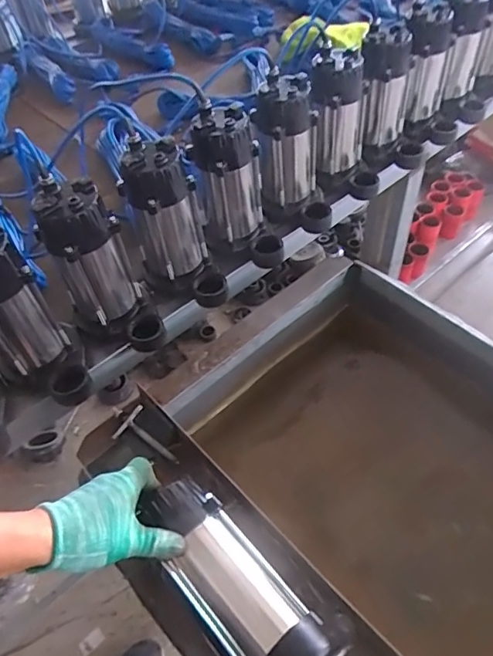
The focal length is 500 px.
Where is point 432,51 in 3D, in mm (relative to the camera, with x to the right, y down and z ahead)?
(340, -507, 920)

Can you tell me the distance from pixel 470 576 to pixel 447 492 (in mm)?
118

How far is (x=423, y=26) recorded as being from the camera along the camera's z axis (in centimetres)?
90.9

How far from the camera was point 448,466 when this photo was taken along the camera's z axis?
793mm

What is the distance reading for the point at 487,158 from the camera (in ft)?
6.83

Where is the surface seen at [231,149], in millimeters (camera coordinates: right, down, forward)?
(-22, -258, 726)

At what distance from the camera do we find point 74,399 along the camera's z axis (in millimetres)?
698

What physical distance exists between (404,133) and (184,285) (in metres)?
0.57

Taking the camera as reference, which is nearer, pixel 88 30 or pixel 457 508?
pixel 457 508

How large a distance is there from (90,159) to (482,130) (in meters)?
1.67

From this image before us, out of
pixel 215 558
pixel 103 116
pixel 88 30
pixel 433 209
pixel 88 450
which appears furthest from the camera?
pixel 433 209

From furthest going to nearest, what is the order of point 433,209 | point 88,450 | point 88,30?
point 433,209
point 88,30
point 88,450

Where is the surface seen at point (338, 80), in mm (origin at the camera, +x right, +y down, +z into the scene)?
(152, -411, 834)

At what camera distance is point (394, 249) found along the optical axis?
126.8 cm

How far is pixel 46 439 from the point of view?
1.47 metres

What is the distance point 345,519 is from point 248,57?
1.05m

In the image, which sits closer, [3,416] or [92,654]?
[3,416]

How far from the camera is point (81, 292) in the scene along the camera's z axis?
79.2 cm

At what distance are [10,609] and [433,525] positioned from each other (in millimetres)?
1062

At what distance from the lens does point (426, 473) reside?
80.0 cm

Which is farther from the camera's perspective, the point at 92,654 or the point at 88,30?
the point at 88,30

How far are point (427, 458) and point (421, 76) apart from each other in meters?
0.73

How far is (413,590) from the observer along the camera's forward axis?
72.4cm
